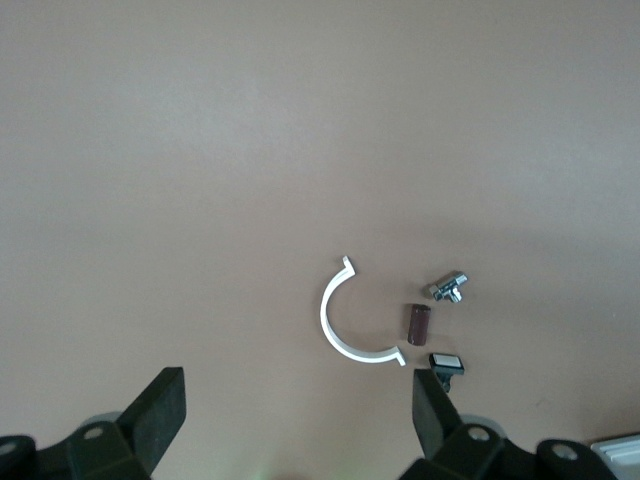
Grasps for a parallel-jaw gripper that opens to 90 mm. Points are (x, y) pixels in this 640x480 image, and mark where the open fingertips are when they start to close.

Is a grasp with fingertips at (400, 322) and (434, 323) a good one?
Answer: Yes

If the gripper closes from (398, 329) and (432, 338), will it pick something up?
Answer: Yes

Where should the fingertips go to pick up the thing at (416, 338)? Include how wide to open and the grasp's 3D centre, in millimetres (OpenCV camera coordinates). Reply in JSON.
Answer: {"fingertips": [[402, 321], [431, 324]], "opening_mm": 47, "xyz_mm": [153, 128, 630]}

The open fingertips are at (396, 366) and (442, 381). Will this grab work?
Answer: No

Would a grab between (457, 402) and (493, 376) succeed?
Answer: No

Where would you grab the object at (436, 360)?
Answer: [[433, 372], [461, 351]]

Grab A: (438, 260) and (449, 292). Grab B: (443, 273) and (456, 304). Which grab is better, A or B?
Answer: B

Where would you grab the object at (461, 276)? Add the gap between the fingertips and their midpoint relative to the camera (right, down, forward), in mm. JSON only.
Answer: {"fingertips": [[441, 273], [458, 304]], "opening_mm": 59, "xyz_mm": [202, 72, 617]}

